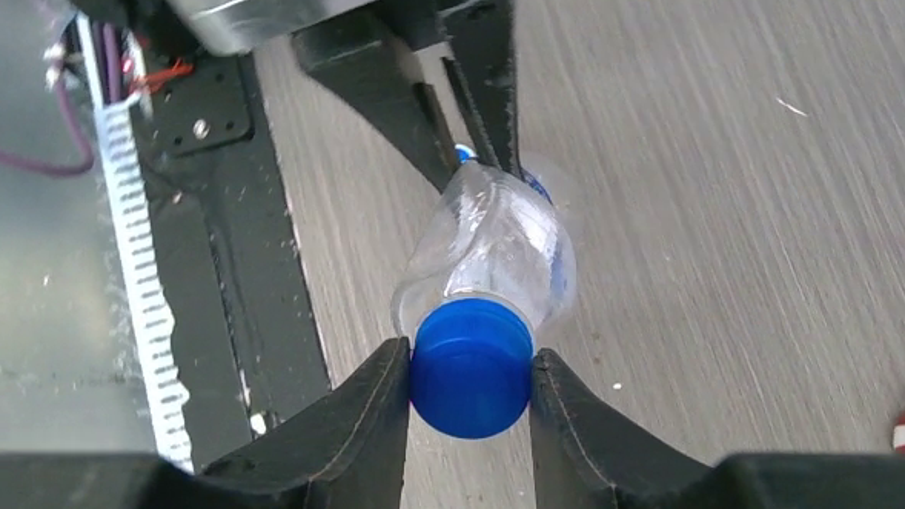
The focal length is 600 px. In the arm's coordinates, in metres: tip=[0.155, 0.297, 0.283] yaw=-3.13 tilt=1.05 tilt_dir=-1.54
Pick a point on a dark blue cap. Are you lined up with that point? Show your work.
Dark blue cap: pixel (470, 366)
Going straight down, the gripper lands at: (468, 356)
Gap right in the image ≈ 0.001 m
Gap up in the image ≈ -0.003 m
Image right, in the arm's axes = (cos(yaw), sin(yaw)) = (cos(-3.13), sin(-3.13)) = (-1.000, -0.012)
Image up, in the arm's axes = (-sin(yaw), cos(yaw)) = (0.012, -1.000)
Move = gap right * image right + gap up * image up = 0.001 * (-1.000, -0.012) + (-0.003) * (0.012, -1.000) = (-0.001, 0.003) m
Goal = tip + move = (0.155, 0.297) + (-0.001, 0.003) = (0.154, 0.300) m
Length of the move = sqrt((-0.001)^2 + 0.003^2) = 0.003 m
Lined up (within 0.02 m)? 0.003 < 0.02, so yes
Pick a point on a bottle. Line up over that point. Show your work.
Bottle: pixel (506, 246)
Going straight down, the gripper lands at: (468, 356)
Gap right in the image ≈ 0.009 m
Gap up in the image ≈ 0.036 m
Image right, in the arm's axes = (cos(yaw), sin(yaw)) = (cos(-3.13), sin(-3.13)) = (-1.000, -0.012)
Image up, in the arm's axes = (-sin(yaw), cos(yaw)) = (0.012, -1.000)
Move = gap right * image right + gap up * image up = 0.009 * (-1.000, -0.012) + 0.036 * (0.012, -1.000) = (-0.009, -0.036) m
Goal = tip + move = (0.155, 0.297) + (-0.009, -0.036) = (0.146, 0.261) m
Length of the move = sqrt((-0.009)^2 + (-0.036)^2) = 0.037 m
Lined up before the move (within 0.02 m)? 0.037 >= 0.02, so no
